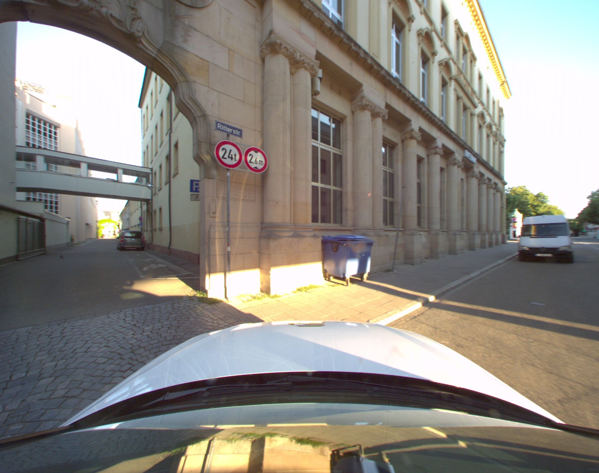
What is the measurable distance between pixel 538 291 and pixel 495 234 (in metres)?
19.3

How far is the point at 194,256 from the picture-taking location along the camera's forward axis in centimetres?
955

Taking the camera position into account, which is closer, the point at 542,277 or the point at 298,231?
the point at 298,231

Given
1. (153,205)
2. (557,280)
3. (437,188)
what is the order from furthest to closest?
(153,205), (437,188), (557,280)

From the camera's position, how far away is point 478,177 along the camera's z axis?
56.7 ft

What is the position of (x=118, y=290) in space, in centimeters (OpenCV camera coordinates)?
(-447, 131, 541)

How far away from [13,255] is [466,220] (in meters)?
26.3

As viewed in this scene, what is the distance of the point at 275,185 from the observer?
17.6 feet

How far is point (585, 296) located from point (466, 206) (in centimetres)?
1354

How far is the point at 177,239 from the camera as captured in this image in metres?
12.5

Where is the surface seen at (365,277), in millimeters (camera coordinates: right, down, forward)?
(1916, 1300, 6948)

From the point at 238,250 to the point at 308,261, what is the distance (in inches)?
70.6

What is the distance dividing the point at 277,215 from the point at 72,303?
14.3ft

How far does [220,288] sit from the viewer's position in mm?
4822

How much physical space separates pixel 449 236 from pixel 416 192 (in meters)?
5.86

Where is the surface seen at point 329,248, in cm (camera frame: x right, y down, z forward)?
(74, 39, 648)

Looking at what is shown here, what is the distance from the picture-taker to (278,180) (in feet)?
17.6

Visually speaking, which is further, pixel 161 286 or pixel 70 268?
pixel 70 268

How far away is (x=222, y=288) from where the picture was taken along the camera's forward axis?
4.81 meters

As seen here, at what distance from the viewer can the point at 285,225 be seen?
543 centimetres

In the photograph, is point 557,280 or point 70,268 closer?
point 557,280

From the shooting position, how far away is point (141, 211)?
25.9 meters

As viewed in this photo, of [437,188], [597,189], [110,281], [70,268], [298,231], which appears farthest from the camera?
[597,189]
